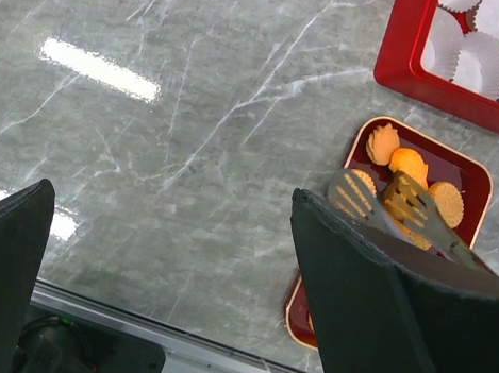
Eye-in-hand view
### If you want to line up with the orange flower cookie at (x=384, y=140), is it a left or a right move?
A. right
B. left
A

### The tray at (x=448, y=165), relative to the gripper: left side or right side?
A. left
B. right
B

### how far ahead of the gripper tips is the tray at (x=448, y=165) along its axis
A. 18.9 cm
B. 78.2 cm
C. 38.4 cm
A

